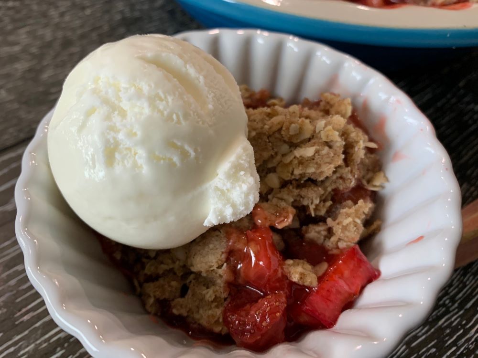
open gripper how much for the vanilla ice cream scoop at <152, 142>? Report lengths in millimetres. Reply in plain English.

From the image, the width of the vanilla ice cream scoop at <152, 142> is estimated at 52 mm.

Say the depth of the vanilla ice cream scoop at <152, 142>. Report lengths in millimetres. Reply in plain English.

The distance from the camera to the vanilla ice cream scoop at <152, 142> is 142 mm.

